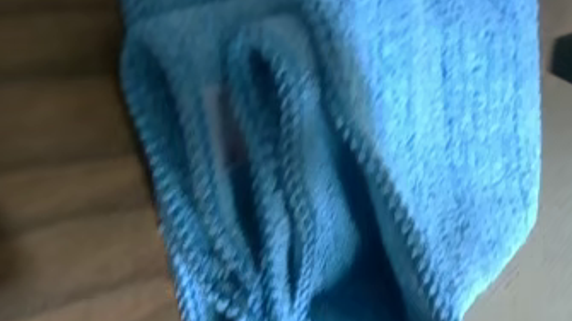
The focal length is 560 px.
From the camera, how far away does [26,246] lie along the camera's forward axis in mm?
115

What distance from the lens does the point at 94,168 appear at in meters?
0.12

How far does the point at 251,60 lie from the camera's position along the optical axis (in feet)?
0.39

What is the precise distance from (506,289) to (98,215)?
0.762ft

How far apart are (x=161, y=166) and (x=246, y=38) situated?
0.112 ft

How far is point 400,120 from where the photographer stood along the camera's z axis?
0.14 m

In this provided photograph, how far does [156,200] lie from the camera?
13.4cm

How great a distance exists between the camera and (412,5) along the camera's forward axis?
14.7 centimetres

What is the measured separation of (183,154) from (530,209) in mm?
141

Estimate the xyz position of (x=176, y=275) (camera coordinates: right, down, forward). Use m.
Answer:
(-0.027, 0.028, 0.139)

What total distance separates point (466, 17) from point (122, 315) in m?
0.13

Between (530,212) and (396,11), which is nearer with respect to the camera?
(396,11)

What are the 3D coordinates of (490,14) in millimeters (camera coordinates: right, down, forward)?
(67, -48, 178)

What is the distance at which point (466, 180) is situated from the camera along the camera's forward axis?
0.563 feet

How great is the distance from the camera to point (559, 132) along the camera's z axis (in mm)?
334

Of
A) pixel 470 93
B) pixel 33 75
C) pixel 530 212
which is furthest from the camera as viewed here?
pixel 530 212

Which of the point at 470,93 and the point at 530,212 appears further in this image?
the point at 530,212

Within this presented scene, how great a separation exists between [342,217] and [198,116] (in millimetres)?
40

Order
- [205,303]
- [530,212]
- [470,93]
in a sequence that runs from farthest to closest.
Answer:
1. [530,212]
2. [470,93]
3. [205,303]

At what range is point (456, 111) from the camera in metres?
0.17

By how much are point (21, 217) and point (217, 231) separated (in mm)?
39

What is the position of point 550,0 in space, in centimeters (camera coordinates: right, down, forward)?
(15.5, -9.4, 31.4)

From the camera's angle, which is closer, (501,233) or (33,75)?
(33,75)
